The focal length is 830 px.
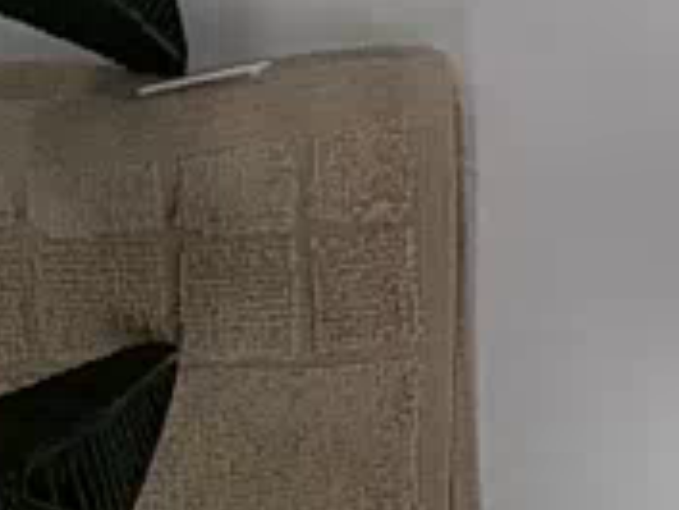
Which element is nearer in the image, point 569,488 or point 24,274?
point 24,274

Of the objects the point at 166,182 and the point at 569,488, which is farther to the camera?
the point at 569,488

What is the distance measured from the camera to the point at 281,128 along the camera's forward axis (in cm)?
20.1

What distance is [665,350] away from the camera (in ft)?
0.77

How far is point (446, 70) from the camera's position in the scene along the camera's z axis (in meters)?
0.20

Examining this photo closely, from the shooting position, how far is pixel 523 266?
0.22 meters

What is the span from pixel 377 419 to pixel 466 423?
25 mm

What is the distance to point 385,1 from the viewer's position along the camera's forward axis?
20.1 cm

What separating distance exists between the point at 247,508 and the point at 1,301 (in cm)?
7.8

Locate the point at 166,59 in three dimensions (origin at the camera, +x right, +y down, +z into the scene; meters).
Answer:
(-0.036, -0.043, 0.186)

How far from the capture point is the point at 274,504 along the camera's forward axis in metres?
0.22

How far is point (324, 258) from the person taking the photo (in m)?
0.21

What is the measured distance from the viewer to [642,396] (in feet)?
0.78

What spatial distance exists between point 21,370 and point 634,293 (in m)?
0.16

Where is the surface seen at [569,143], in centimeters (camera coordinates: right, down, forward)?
(6.2, -3.0, 21.7)

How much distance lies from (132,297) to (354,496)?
7.7 centimetres

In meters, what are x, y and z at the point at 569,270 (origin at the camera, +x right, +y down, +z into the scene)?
(0.064, 0.004, 0.224)

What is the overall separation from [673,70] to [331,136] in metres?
0.10

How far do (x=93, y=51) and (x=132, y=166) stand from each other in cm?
3.1

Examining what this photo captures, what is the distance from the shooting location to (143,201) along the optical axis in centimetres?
20.1
